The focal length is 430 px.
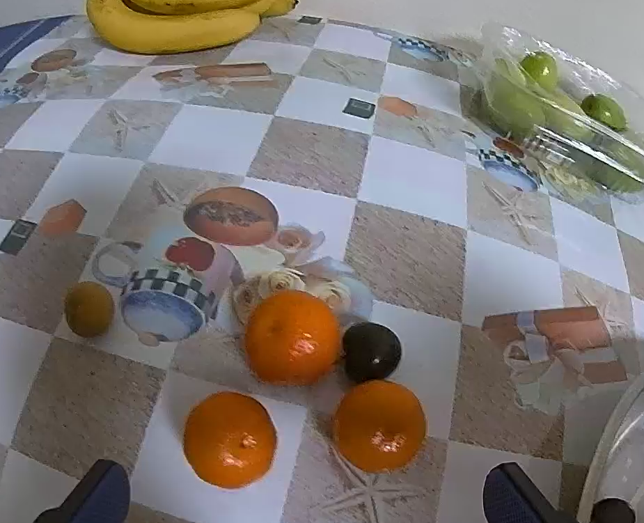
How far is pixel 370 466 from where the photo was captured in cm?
14.8

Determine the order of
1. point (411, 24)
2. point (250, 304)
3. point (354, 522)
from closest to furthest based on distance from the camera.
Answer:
point (354, 522)
point (250, 304)
point (411, 24)

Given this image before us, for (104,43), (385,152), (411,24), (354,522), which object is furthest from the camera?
(411,24)

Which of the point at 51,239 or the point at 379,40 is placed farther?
the point at 379,40

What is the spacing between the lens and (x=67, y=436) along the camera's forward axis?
15.6 centimetres

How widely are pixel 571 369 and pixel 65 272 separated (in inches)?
11.13

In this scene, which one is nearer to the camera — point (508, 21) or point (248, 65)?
point (248, 65)

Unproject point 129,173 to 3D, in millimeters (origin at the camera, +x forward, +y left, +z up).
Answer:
(245, 118, 59)

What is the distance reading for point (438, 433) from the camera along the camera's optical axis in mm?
177

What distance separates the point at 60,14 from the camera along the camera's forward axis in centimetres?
40.5

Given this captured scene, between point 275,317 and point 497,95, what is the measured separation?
0.24 metres

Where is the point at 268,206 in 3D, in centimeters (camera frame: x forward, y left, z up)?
(23.8, 3.0, 3.1)

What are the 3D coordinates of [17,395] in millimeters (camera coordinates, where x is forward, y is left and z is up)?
(162, 149, -59)

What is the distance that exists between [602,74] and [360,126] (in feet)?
0.88

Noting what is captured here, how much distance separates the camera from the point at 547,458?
174mm

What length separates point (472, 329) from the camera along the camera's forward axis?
0.21 metres

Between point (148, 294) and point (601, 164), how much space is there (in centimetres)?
33.0

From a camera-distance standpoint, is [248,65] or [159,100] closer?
[159,100]

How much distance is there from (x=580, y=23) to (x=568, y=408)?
0.38 m

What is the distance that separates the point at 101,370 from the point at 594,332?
0.890 ft

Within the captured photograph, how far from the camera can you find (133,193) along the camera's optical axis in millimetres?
236

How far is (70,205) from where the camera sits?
0.749 feet

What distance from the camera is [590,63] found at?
0.35 m
